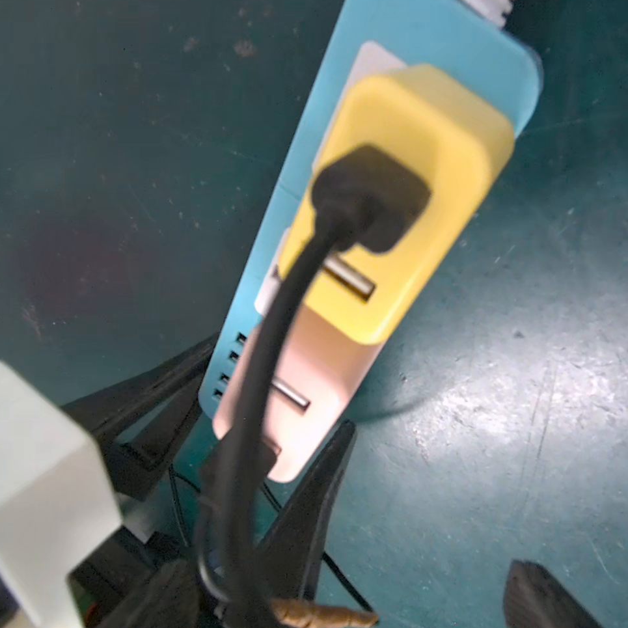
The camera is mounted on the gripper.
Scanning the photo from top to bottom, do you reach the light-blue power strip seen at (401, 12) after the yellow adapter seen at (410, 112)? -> no
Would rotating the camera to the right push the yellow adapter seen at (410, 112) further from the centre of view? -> no
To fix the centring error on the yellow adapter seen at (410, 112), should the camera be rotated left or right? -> right
